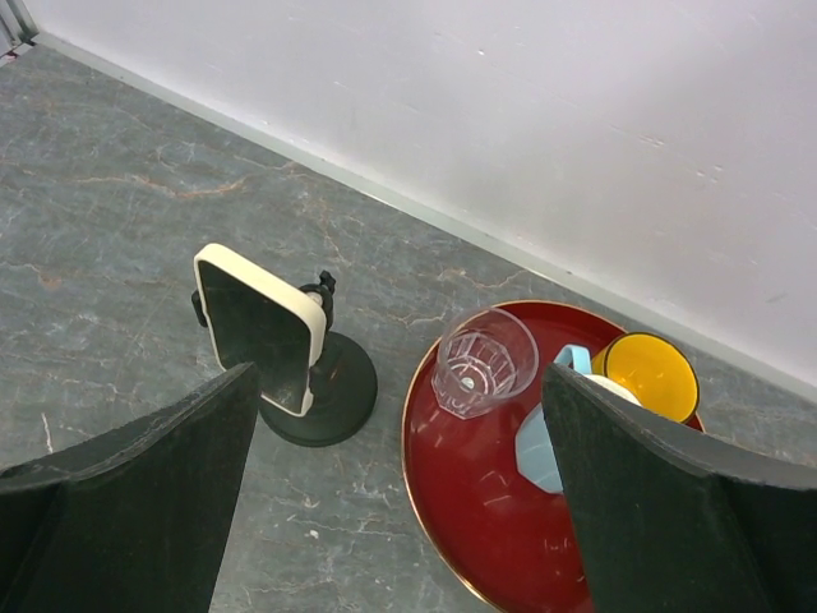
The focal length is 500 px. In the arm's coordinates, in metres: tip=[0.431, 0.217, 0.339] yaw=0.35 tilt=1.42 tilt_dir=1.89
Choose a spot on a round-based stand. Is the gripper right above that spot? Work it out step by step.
Round-based stand: pixel (345, 382)
Where the gripper would land: (345, 528)
Error right in the picture ~ -0.008 m
Error up in the picture ~ 0.122 m
Picture right, in the arm's axes = (cos(yaw), sin(yaw)) = (cos(0.35), sin(0.35)) = (0.939, 0.343)
Picture up, in the arm's axes = (-sin(yaw), cos(yaw)) = (-0.343, 0.939)
Move = error right * picture right + error up * picture up = -0.008 * (0.939, 0.343) + 0.122 * (-0.343, 0.939) = (-0.049, 0.112) m
New position = tip + move = (0.431, 0.217) + (-0.049, 0.112) = (0.382, 0.329) m
Distance to move = sqrt((-0.049)**2 + 0.112**2) = 0.122 m
Lined up (within 0.02 m)? 0.122 >= 0.02, so no
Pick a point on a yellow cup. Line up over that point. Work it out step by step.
Yellow cup: pixel (640, 360)
Where the gripper would land: (345, 528)
Error right in the picture ~ 0.263 m
Error up in the picture ~ 0.138 m
Picture right, in the arm's axes = (cos(yaw), sin(yaw)) = (cos(0.35), sin(0.35)) = (0.939, 0.343)
Picture up, in the arm's axes = (-sin(yaw), cos(yaw)) = (-0.343, 0.939)
Move = error right * picture right + error up * picture up = 0.263 * (0.939, 0.343) + 0.138 * (-0.343, 0.939) = (0.200, 0.220) m
New position = tip + move = (0.431, 0.217) + (0.200, 0.220) = (0.631, 0.437) m
Distance to move = sqrt(0.200**2 + 0.220**2) = 0.297 m
Lined up already (within 0.02 m)? 0.297 >= 0.02, so no
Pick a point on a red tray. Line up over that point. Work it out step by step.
Red tray: pixel (503, 533)
Where the gripper would land: (345, 528)
Error right in the picture ~ 0.138 m
Error up in the picture ~ -0.002 m
Picture right, in the arm's axes = (cos(yaw), sin(yaw)) = (cos(0.35), sin(0.35)) = (0.939, 0.343)
Picture up, in the arm's axes = (-sin(yaw), cos(yaw)) = (-0.343, 0.939)
Move = error right * picture right + error up * picture up = 0.138 * (0.939, 0.343) + (-0.002) * (-0.343, 0.939) = (0.130, 0.045) m
New position = tip + move = (0.431, 0.217) + (0.130, 0.045) = (0.561, 0.262) m
Distance to move = sqrt(0.130**2 + 0.045**2) = 0.138 m
Lined up already (within 0.02 m)? 0.138 >= 0.02, so no
